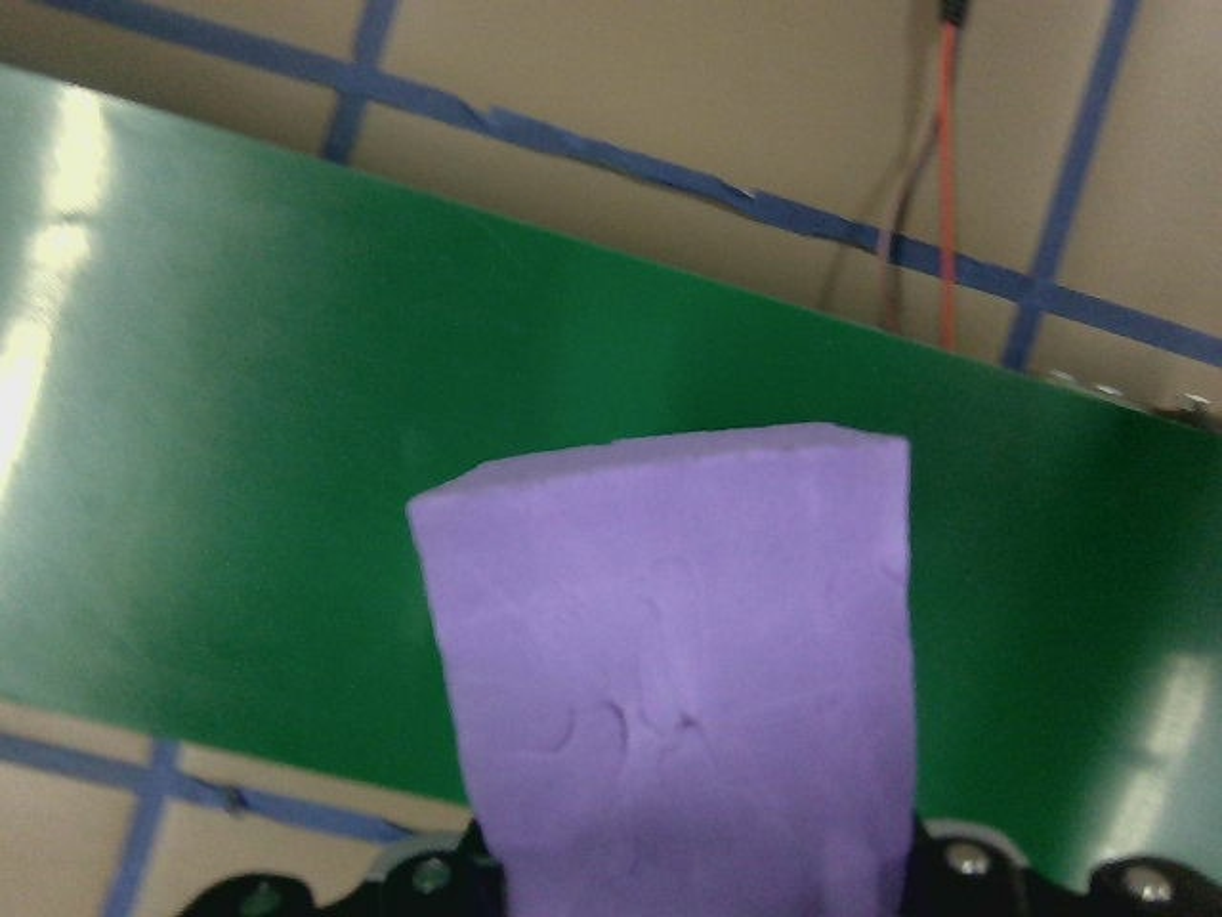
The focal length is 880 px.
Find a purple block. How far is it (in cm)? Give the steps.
Position in the image: (673, 612)
Endpoints: (447, 679), (911, 668)
Apparent size = √((911 - 447)² + (679 - 668)²) = 464 px
Actual size ≈ 6.3 cm
Distance from the camera = focal length × actual size / apparent size = 880 × 6.3 / 464 = 11.9 cm
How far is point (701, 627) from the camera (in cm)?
11.6
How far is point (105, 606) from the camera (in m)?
0.228
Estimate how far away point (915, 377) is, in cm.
23.7
